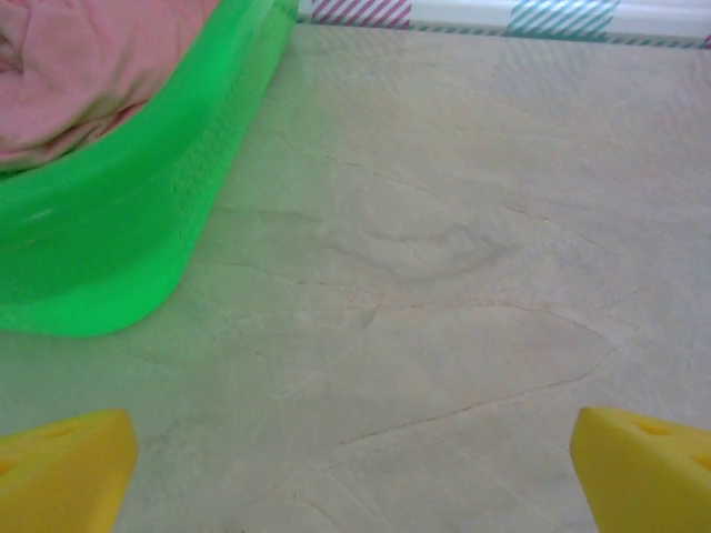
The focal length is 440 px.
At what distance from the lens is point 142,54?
0.248 m

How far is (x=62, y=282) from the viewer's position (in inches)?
4.82

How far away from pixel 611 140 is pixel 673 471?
10.16 inches

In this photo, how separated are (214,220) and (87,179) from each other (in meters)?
0.123

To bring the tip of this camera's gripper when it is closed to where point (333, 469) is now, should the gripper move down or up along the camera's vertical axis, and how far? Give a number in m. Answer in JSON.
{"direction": "down", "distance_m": 0.032}

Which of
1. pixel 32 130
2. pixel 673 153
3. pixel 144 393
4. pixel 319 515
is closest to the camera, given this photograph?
pixel 319 515

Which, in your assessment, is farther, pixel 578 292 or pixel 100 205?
pixel 578 292

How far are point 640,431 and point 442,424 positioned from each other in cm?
8.5

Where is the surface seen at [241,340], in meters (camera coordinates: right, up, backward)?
(-0.043, -0.029, -0.174)

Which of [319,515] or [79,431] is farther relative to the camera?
[319,515]

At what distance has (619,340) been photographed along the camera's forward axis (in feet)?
0.588

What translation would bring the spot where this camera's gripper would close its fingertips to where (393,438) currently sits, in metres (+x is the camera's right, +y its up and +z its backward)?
(0.015, -0.024, -0.059)

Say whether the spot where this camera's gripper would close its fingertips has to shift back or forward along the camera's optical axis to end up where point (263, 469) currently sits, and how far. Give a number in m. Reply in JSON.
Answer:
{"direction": "forward", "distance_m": 0.051}

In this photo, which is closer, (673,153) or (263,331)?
(263,331)

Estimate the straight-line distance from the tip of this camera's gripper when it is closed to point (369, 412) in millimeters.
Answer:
67

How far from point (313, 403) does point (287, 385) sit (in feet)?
0.040

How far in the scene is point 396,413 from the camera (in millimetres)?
157

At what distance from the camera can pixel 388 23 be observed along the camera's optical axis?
390mm

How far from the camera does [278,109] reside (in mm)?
279

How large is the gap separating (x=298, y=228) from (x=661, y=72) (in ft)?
1.026

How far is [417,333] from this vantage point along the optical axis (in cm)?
17.8

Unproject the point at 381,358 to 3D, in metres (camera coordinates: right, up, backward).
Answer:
(0.013, -0.035, -0.171)

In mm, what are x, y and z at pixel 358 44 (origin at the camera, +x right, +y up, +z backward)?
(7, 175, -340)

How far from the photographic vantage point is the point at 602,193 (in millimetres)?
237

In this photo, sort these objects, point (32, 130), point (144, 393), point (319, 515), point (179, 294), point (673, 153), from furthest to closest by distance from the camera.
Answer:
point (673, 153)
point (32, 130)
point (179, 294)
point (144, 393)
point (319, 515)

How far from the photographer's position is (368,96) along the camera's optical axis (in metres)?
0.293

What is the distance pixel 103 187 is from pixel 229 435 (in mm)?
95
